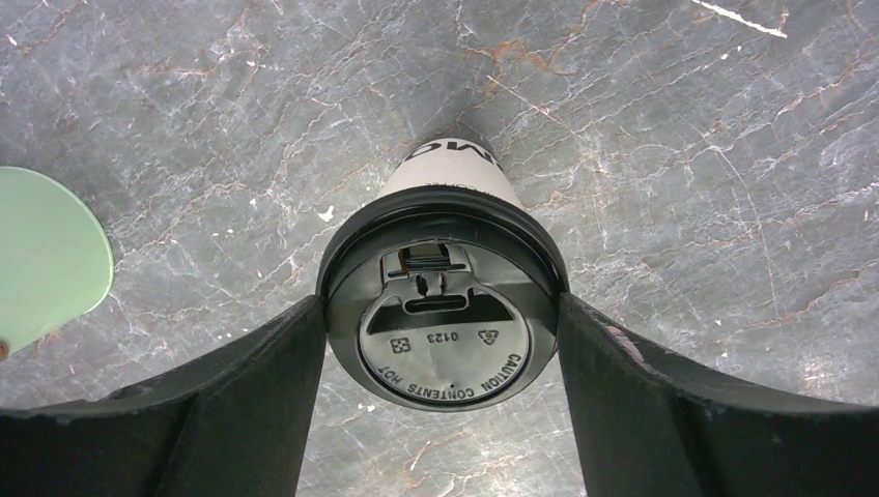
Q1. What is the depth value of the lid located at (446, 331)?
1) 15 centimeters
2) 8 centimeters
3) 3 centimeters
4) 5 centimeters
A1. 1)

